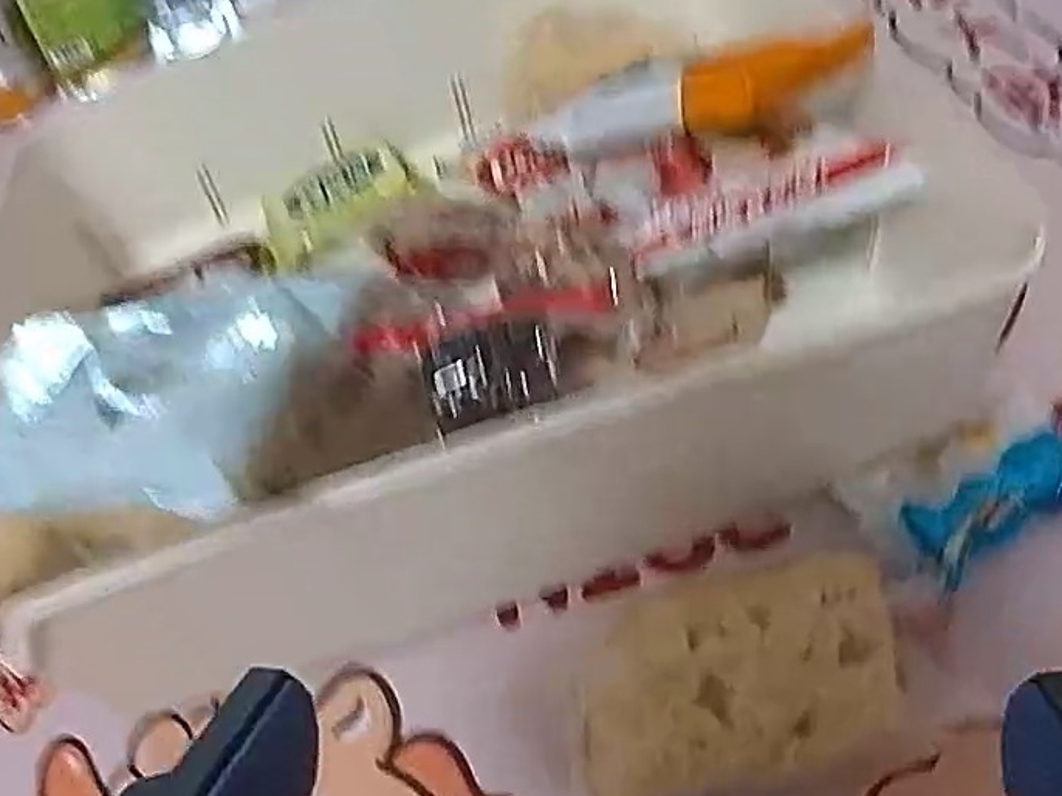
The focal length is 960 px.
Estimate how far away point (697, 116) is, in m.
0.281
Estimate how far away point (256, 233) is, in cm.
38.9
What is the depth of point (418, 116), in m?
0.395
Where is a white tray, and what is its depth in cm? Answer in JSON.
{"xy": [881, 346], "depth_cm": 23.2}
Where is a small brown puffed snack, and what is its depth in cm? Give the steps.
Pixel: (743, 680)
Endpoints: (584, 712), (896, 652)
Apparent span = sqrt((896 - 584)**2 + (712 - 652)**2) = 318 px
Physical span ~ 8.2 cm
Depth = focal length * physical span / apparent span = 960 * 8.2 / 318 = 24.8 cm
